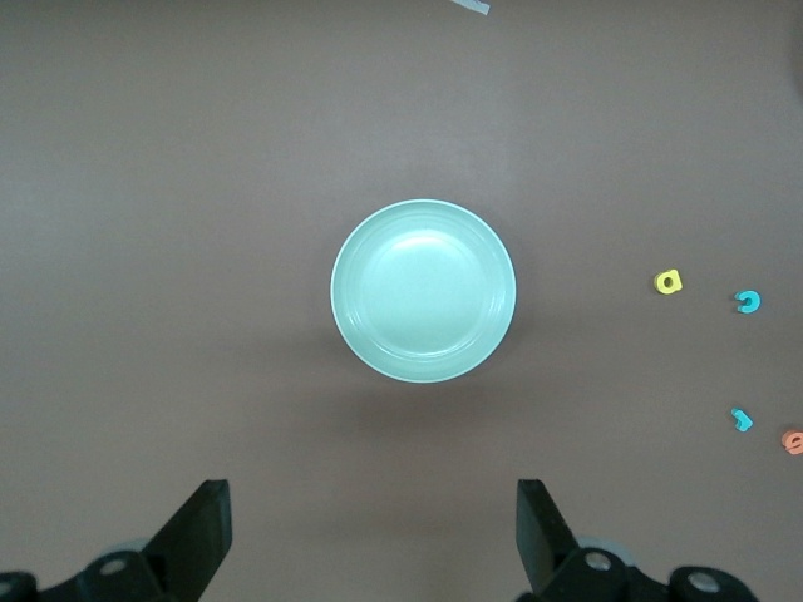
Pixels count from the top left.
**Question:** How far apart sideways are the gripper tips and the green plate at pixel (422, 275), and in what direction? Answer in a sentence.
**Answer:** To line the gripper up with the green plate at pixel (422, 275), it needs to move 2.8 cm to the right.

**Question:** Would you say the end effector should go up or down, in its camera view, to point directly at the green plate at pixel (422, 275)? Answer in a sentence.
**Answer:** Going by the hand-eye camera, the hand must shift toward the green plate at pixel (422, 275) up.

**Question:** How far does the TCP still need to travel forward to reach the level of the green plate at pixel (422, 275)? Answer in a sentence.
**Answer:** The axial distance from the jaws to the green plate at pixel (422, 275) is 37.5 cm.

